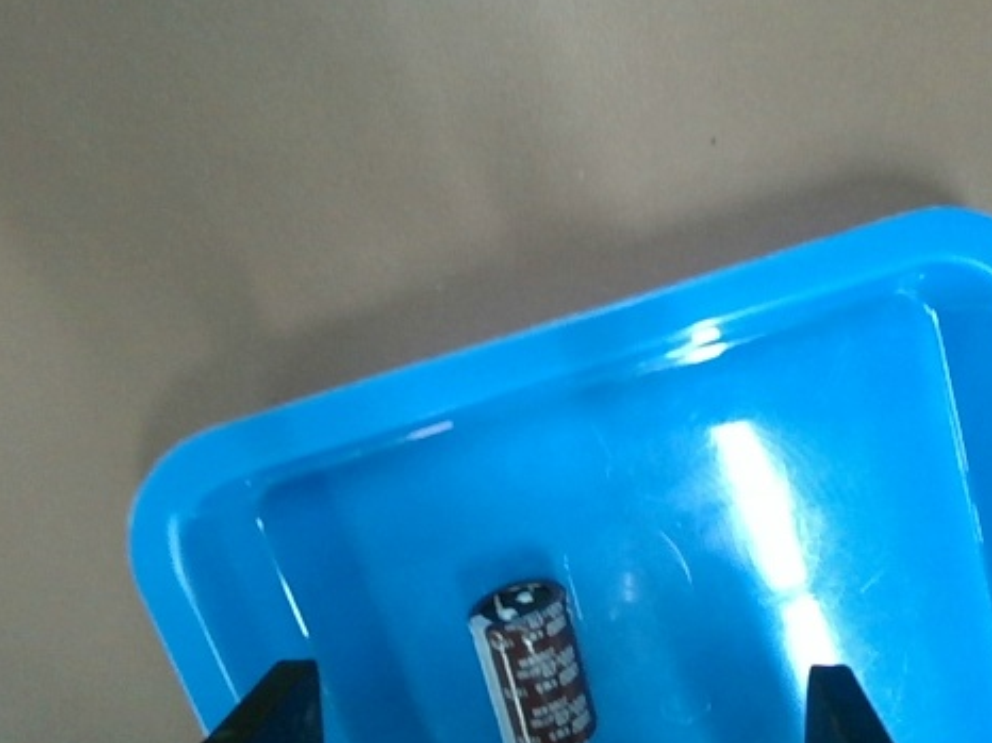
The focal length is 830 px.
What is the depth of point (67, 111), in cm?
22.5
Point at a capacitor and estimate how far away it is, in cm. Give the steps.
Pixel: (520, 622)
Opposite edges: (486, 684), (581, 661)
Span in the image = √((581 − 486)² + (684 − 661)²) = 98 px
Real span ≈ 2.8 cm
Depth = focal length × real span ÷ span in the image = 830 × 2.8 ÷ 98 = 23.7 cm
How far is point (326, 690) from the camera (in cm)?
26.2
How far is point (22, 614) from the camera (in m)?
0.254
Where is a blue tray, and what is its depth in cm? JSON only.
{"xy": [790, 460], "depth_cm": 25.9}
